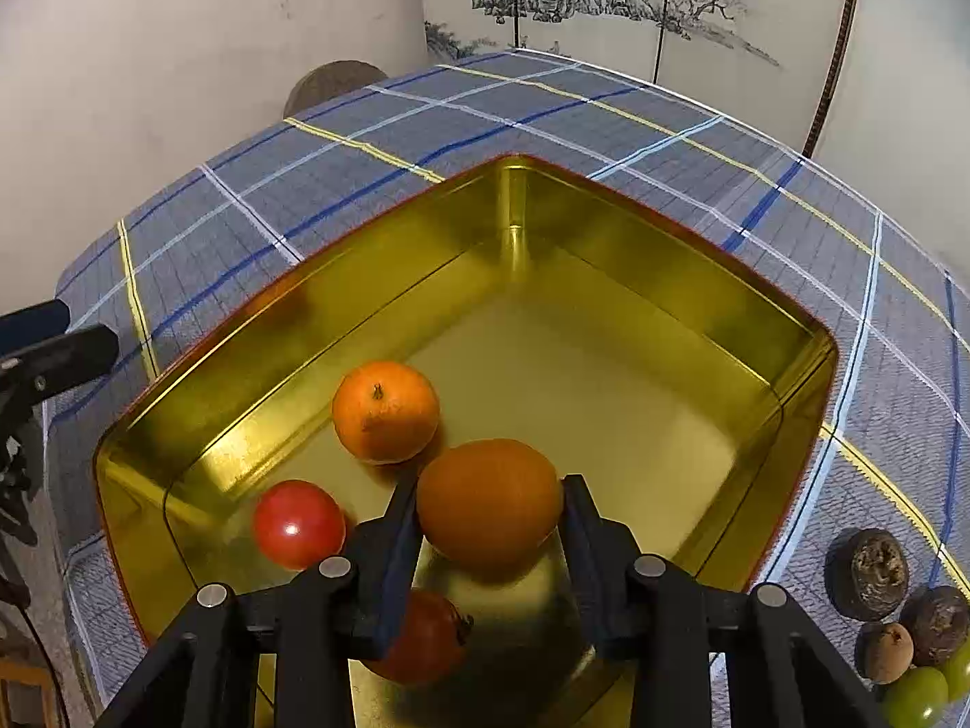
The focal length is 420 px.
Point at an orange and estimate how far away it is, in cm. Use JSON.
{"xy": [384, 405], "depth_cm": 13.5}
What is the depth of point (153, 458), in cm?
12.9
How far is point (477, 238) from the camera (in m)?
0.210
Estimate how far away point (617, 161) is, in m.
0.276
